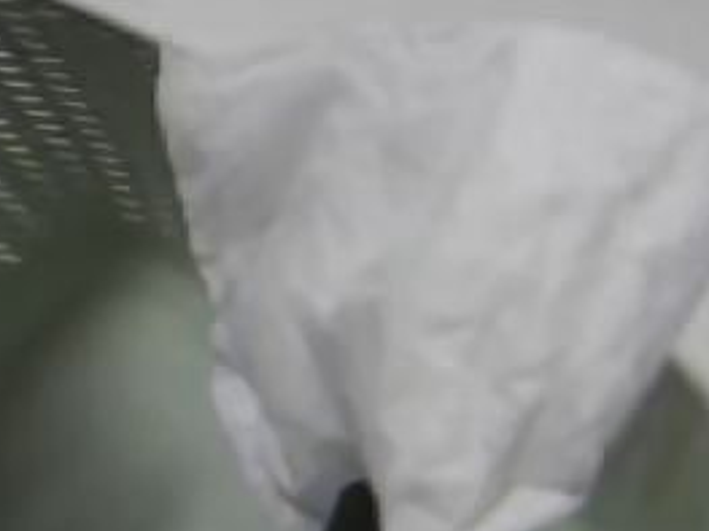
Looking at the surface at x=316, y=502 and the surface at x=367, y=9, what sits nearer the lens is the surface at x=316, y=502.
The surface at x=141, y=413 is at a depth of three hundred forty-one millimetres.
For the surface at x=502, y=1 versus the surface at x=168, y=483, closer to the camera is the surface at x=168, y=483.
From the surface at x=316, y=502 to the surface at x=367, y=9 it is two hundred eighty-two millimetres.
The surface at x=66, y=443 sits three hundred forty-two millimetres from the camera.
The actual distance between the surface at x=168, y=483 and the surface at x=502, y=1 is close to one hundred sixty-six millimetres.
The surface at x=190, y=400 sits three hundred thirty-nine millimetres from the camera.
